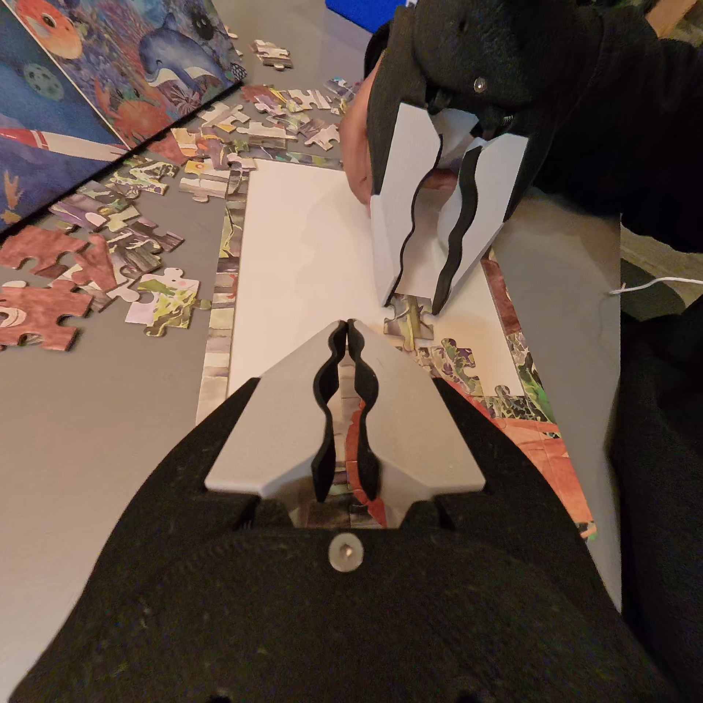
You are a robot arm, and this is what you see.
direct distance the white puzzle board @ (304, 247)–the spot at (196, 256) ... 2.8 in.
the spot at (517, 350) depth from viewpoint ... 8.5 in.
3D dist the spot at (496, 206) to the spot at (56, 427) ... 9.8 in.
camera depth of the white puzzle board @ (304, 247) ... 8.4 in.
